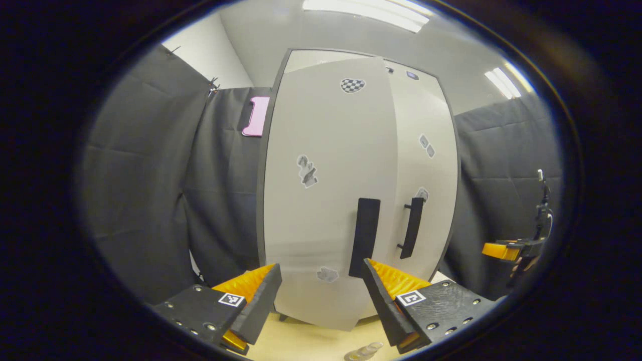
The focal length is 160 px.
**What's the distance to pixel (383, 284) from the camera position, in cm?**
9.1 cm

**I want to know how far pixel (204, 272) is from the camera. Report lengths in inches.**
30.1 in

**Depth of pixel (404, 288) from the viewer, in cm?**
7.9 cm

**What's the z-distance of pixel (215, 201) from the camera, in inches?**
33.0 in

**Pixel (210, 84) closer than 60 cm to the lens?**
No

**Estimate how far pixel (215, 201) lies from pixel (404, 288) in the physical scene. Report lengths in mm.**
1038 mm

